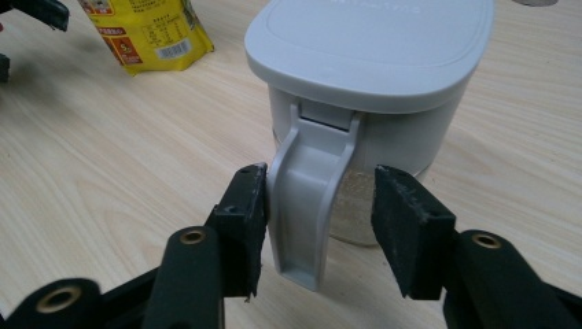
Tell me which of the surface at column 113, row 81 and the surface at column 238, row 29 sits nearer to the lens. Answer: the surface at column 113, row 81
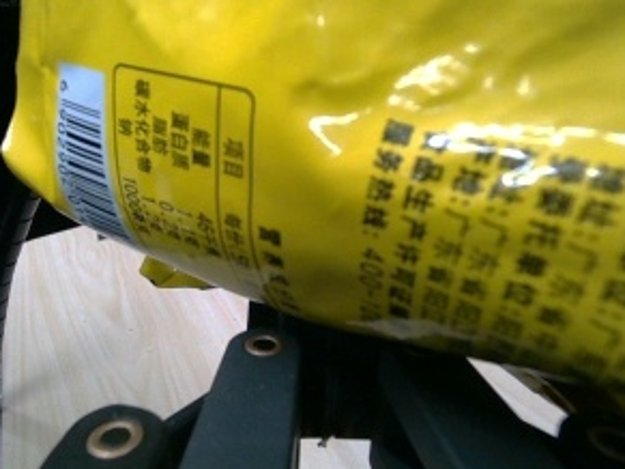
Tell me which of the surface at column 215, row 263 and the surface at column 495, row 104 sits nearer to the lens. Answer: the surface at column 495, row 104
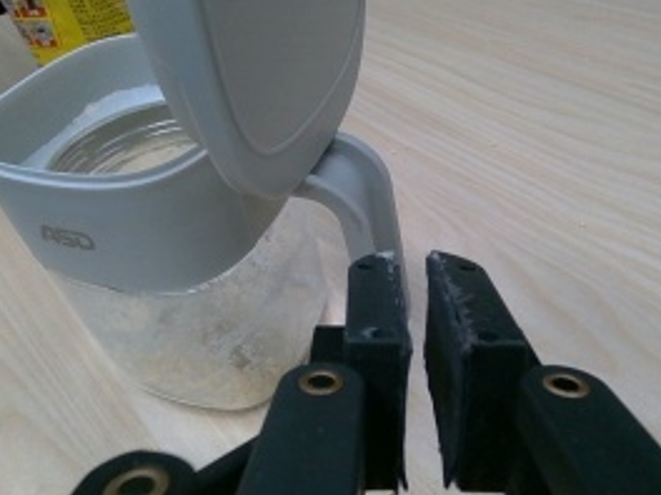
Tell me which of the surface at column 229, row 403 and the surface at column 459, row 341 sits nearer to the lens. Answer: the surface at column 459, row 341
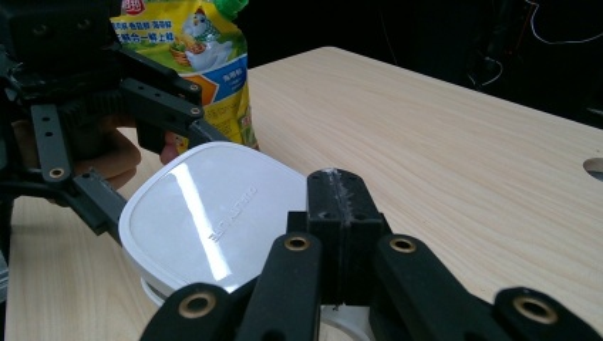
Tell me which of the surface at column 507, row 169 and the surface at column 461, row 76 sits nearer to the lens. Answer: the surface at column 507, row 169
